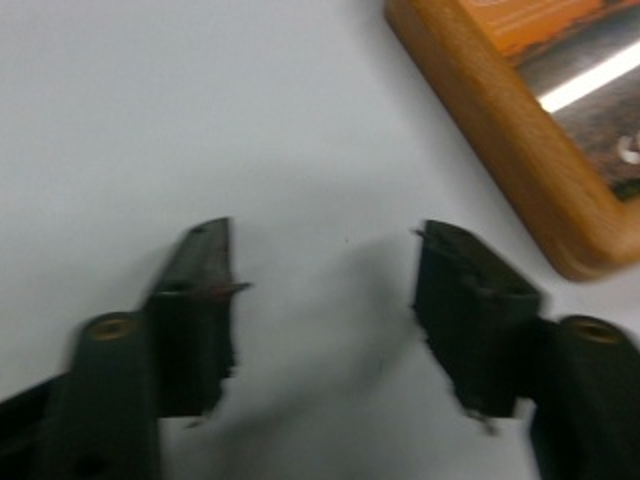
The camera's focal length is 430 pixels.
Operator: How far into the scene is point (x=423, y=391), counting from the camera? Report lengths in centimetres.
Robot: I'd estimate 10.6 centimetres.
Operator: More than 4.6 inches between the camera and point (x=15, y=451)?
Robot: No
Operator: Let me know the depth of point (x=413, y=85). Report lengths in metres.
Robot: About 0.151 metres from the camera.
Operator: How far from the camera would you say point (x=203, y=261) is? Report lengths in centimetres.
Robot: It's roughly 8.0 centimetres from the lens.
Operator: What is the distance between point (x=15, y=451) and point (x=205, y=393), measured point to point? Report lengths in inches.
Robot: It's about 1.1 inches.
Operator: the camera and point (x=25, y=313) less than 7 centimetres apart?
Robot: No
